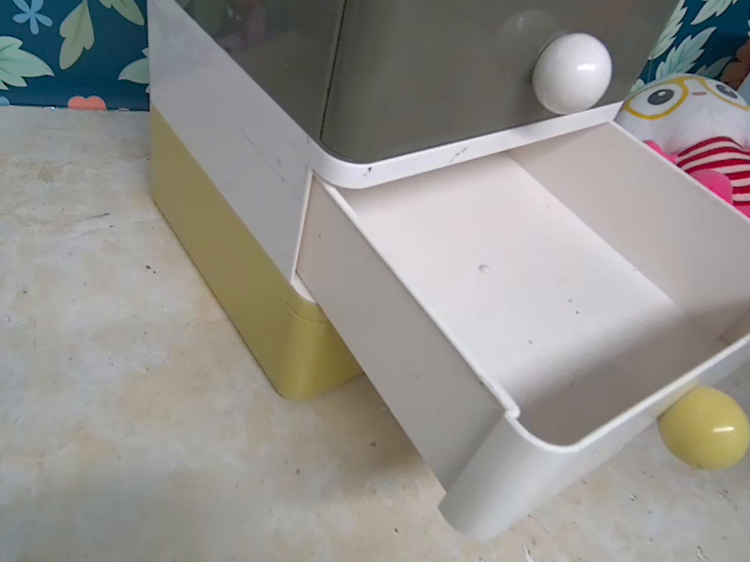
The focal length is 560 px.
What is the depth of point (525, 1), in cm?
20.0
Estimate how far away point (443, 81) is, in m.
0.203
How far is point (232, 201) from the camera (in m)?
0.292
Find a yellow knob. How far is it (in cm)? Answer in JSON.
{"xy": [702, 423], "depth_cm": 19.3}
